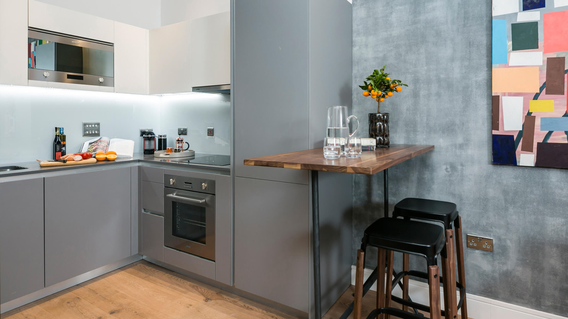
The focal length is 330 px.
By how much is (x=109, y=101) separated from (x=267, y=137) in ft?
6.21

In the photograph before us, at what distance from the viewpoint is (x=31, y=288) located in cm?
213

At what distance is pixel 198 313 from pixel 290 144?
125 cm

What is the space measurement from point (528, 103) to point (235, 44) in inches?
70.6

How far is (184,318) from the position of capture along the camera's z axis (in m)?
2.05

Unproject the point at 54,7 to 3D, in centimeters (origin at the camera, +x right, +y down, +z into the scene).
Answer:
(-174, -115, 246)

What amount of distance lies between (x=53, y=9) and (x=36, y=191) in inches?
54.7

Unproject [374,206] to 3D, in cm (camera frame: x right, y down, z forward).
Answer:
(66, 34, 236)

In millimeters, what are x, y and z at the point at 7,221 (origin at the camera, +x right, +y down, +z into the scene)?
(-1721, 389, 2027)

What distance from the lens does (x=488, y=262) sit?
1993 millimetres

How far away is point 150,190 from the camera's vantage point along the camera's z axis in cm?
272

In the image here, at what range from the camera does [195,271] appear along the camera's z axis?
2.48 meters

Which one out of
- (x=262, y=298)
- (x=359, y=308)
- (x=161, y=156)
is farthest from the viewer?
(x=161, y=156)

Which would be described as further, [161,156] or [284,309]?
[161,156]

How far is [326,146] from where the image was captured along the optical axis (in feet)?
4.85

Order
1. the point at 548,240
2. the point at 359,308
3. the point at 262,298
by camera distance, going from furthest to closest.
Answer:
the point at 262,298 → the point at 548,240 → the point at 359,308

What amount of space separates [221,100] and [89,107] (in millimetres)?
1181

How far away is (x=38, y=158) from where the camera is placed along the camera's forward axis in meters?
2.66

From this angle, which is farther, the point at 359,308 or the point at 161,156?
the point at 161,156

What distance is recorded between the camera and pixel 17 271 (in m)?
2.07

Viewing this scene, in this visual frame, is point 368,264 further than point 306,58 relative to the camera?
Yes

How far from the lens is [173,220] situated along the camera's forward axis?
8.52 feet

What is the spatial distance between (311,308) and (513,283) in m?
1.21
